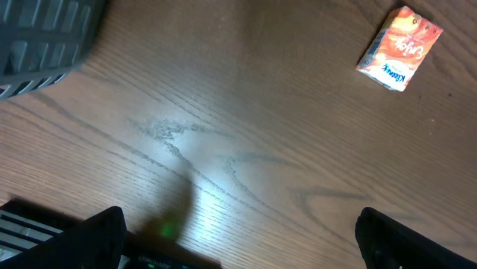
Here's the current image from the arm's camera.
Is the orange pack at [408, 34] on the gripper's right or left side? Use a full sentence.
Relative to the gripper, the orange pack at [408, 34] is on the right.

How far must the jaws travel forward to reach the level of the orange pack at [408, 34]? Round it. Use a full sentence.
Along the tool axis, the orange pack at [408, 34] sits beyond the tool tip by 20 centimeters.

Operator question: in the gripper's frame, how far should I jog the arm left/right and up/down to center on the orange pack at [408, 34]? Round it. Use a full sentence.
To center the orange pack at [408, 34] on the tool axis, the gripper moves 18 centimeters to the right and 6 centimeters up.

